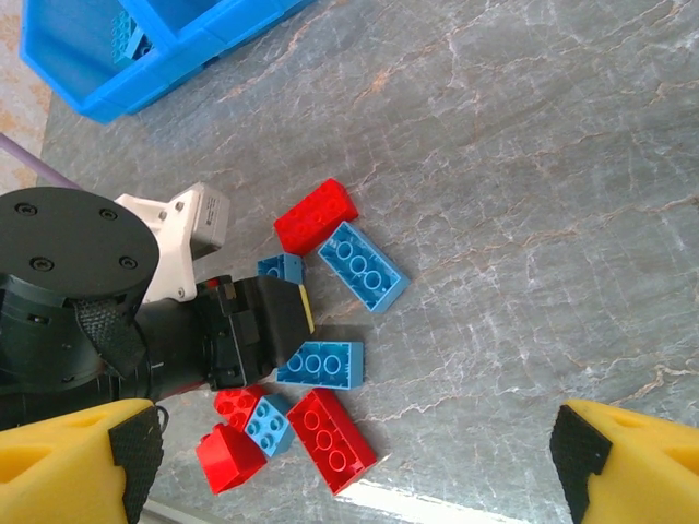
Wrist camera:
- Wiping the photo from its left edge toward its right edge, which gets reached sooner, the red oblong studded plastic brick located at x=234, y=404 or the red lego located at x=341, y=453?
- the red oblong studded plastic brick
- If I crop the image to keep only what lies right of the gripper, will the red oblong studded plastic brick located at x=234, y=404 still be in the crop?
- no
